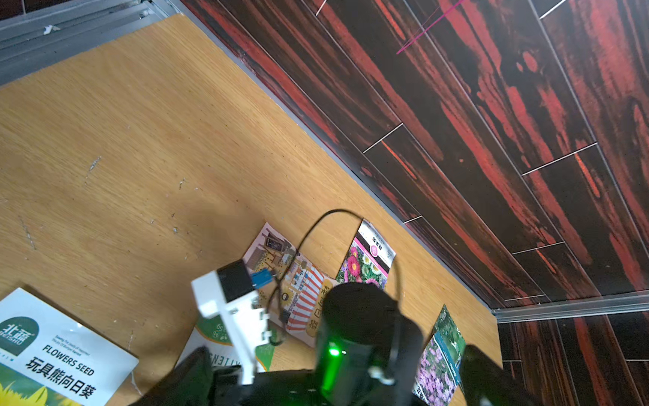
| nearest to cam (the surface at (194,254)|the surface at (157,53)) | surface at (194,254) |
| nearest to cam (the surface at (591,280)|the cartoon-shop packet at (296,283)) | cartoon-shop packet at (296,283) |
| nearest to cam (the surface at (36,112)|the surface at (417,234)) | surface at (36,112) |
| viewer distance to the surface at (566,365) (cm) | 64.1 |
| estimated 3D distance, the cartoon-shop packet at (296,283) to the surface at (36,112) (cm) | 35.3 |
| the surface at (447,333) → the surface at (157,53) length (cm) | 76.6 |
